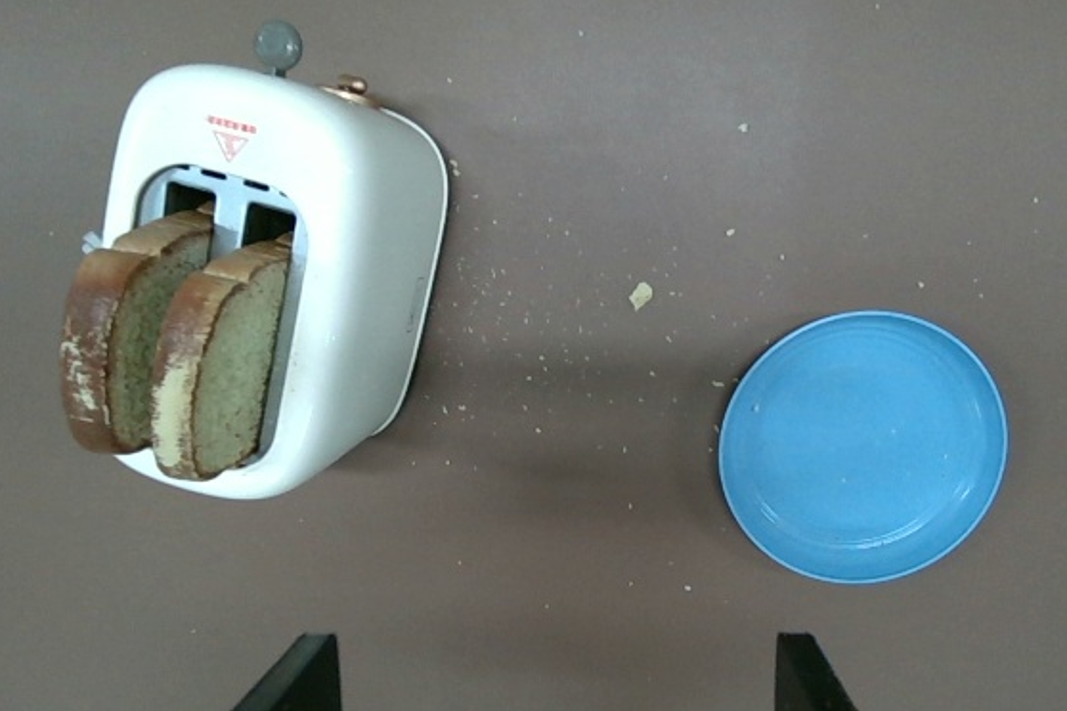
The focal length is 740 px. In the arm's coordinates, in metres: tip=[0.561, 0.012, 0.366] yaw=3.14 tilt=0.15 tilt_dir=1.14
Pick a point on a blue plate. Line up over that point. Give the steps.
Blue plate: at (865, 429)
Where the gripper would land: (625, 338)
Gap right in the image ≈ 0.170 m
Gap up in the image ≈ -0.066 m
Image right, in the arm's axes = (cos(yaw), sin(yaw)) = (cos(3.14), sin(3.14)) = (-1.000, 0.002)
Image up, in the arm's axes = (-sin(yaw), cos(yaw)) = (-0.002, -1.000)
Move = gap right × image right + gap up × image up = 0.170 × (-1.000, 0.002) + (-0.066) × (-0.002, -1.000) = (-0.170, 0.066) m
New position = tip + move = (0.561, 0.012) + (-0.170, 0.066) = (0.391, 0.078) m
Distance to move = √((-0.170)² + 0.066²) = 0.182 m
Already lined up (within 0.02 m)? 0.182 ≥ 0.02, so no
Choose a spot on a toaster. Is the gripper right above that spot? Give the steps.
Toaster: at (318, 165)
Where the gripper would land: (625, 338)
Gap right in the image ≈ -0.140 m
Gap up in the image ≈ 0.116 m
Image right, in the arm's axes = (cos(yaw), sin(yaw)) = (cos(3.14), sin(3.14)) = (-1.000, 0.002)
Image up, in the arm's axes = (-sin(yaw), cos(yaw)) = (-0.002, -1.000)
Move = gap right × image right + gap up × image up = -0.140 × (-1.000, 0.002) + 0.116 × (-0.002, -1.000) = (0.140, -0.116) m
New position = tip + move = (0.561, 0.012) + (0.140, -0.116) = (0.701, -0.104) m
Distance to move = √(0.140² + (-0.116)²) = 0.182 m
Lined up (within 0.02 m)? 0.182 ≥ 0.02, so no
